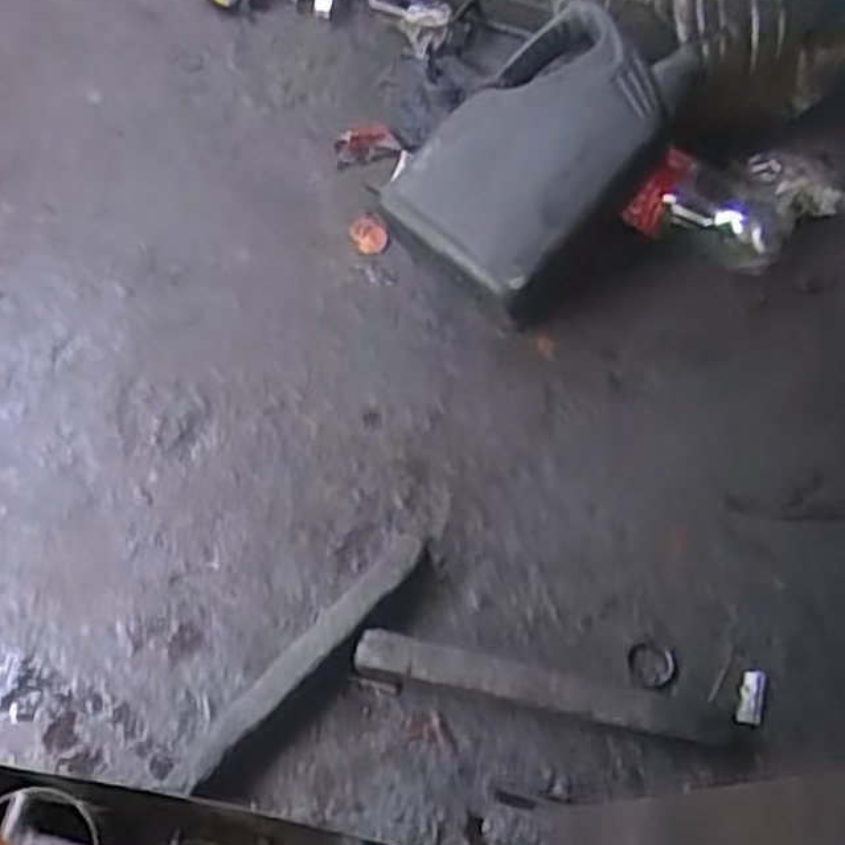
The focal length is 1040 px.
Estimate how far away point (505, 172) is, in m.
1.08
